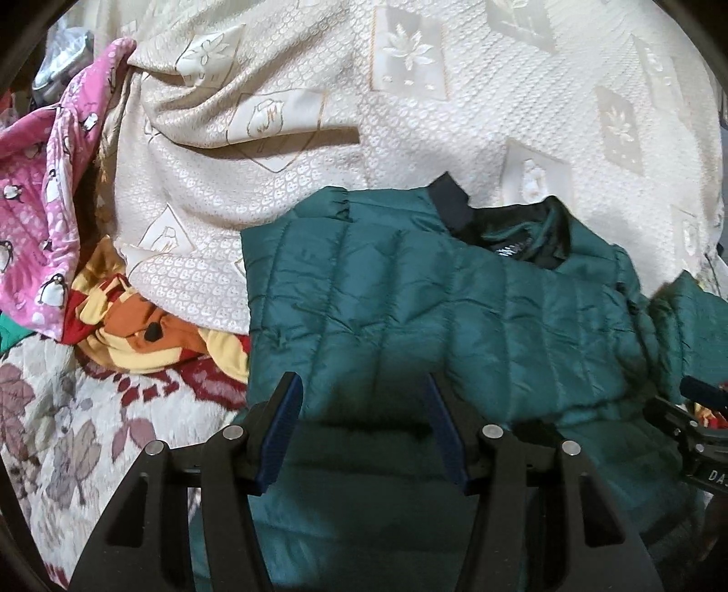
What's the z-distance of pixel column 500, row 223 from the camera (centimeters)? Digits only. 24.9
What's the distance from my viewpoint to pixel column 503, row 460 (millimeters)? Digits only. 61
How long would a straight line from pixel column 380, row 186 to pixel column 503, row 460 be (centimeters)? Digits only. 26.1
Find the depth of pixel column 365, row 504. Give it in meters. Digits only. 0.132
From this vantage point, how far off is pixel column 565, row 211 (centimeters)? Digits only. 24.1
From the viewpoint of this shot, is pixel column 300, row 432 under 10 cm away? No
